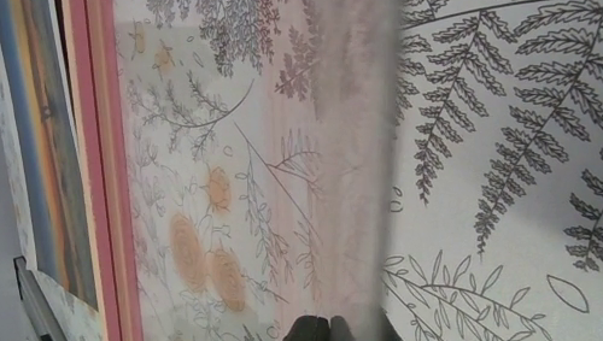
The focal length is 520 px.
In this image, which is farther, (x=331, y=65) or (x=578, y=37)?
(x=331, y=65)

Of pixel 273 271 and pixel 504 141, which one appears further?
pixel 273 271

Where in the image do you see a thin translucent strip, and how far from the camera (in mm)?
[374, 107], 131 mm

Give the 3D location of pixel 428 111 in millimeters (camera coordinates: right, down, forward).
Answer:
(29, -14, 117)

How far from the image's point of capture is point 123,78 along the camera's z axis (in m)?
0.280

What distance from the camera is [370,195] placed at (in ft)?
0.453

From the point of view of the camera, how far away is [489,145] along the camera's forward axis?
10.6 cm

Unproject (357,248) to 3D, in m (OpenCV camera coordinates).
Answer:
(0.016, 0.022, 0.147)

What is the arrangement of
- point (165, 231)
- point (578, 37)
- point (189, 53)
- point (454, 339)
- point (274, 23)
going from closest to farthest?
point (578, 37) → point (454, 339) → point (274, 23) → point (189, 53) → point (165, 231)

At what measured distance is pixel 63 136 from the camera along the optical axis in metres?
0.386

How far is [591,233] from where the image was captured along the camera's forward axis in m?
0.092

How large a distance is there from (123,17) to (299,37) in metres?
0.149

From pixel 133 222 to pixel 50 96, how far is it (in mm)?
157

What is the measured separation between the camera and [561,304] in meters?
0.100

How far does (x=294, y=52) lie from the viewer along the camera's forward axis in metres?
0.153

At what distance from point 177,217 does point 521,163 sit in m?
0.187

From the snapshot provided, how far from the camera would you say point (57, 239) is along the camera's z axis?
0.484 m
